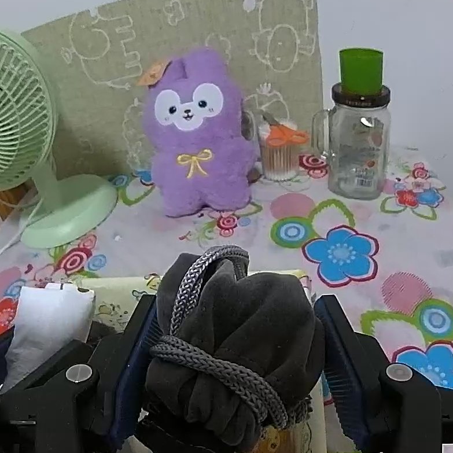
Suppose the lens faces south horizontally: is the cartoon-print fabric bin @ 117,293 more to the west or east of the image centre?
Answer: east
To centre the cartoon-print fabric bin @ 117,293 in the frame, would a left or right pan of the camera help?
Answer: left
